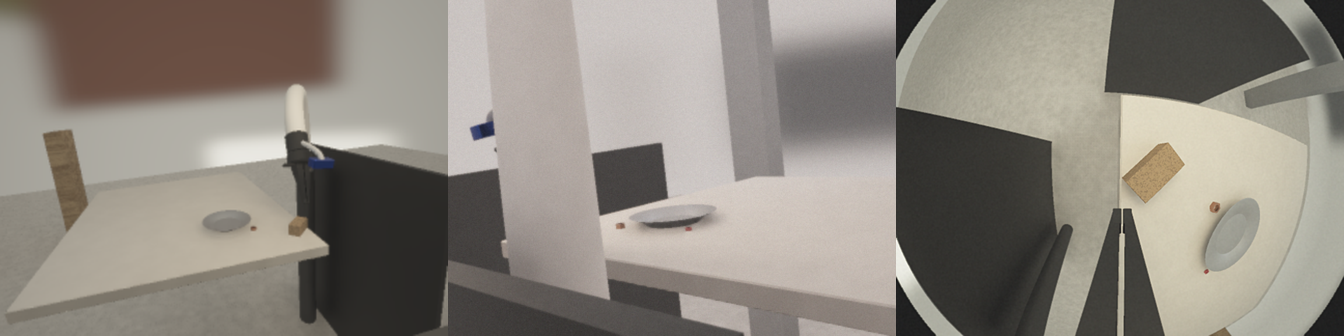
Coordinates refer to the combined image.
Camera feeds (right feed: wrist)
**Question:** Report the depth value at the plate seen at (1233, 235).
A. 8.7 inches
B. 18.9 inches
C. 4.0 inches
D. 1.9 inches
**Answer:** A.

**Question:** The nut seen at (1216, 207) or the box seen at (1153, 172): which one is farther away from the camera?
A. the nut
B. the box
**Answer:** A.

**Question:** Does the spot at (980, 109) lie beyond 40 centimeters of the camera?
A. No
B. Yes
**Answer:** B.

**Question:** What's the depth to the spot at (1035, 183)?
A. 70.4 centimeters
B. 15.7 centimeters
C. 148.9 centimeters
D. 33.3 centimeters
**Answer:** A.

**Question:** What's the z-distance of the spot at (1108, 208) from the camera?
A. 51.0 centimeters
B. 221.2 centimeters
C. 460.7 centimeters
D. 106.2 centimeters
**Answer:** D.

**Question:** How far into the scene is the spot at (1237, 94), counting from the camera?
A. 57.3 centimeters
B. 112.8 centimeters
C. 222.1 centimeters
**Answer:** B.

